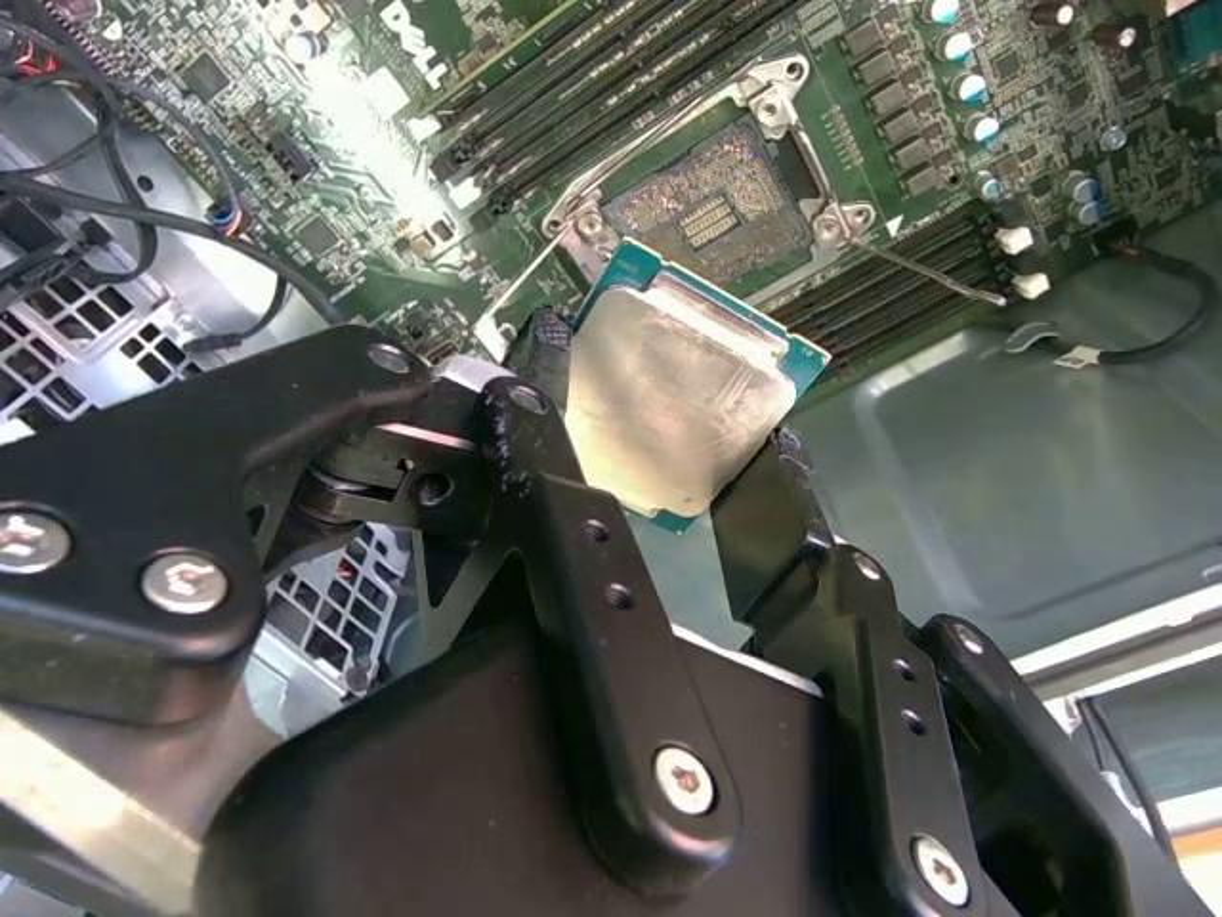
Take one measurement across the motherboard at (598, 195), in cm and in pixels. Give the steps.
Physical span ≈ 34.0 cm
Opposite edges: (239, 195), (1207, 195)
Apparent span = 1207 - 239 = 968 px
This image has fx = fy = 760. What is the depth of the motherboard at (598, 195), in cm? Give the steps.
Distance = focal length * physical span / apparent span = 760 * 34.0 / 968 = 26.7 cm
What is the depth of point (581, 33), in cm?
23.4
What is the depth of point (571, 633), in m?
0.07
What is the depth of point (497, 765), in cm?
6.4
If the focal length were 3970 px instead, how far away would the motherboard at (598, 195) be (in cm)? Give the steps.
Distance = focal length * physical span / apparent span = 3970 * 34.0 / 968 = 139.4 cm
